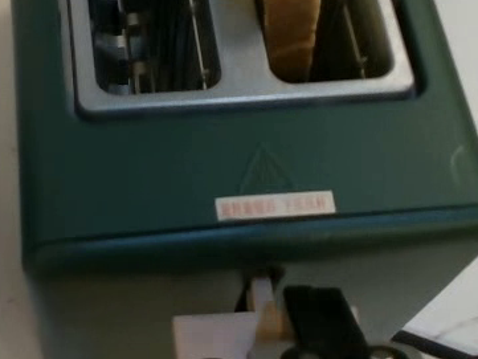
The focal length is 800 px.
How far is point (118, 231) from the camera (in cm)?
19.6
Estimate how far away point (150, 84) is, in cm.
33.9
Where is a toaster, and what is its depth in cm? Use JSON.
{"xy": [187, 174], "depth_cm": 20.3}
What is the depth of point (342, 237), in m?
0.201
